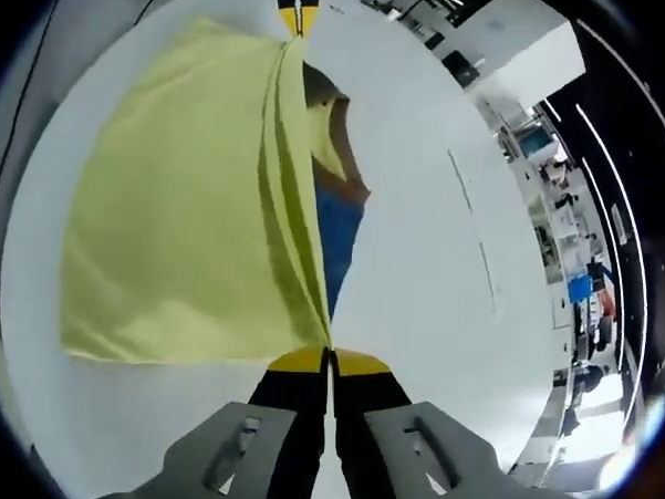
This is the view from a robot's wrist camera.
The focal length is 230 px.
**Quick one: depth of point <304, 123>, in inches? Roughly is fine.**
Approximately 8 in.

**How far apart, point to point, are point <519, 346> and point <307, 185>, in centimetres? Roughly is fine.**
Close to 46 cm.

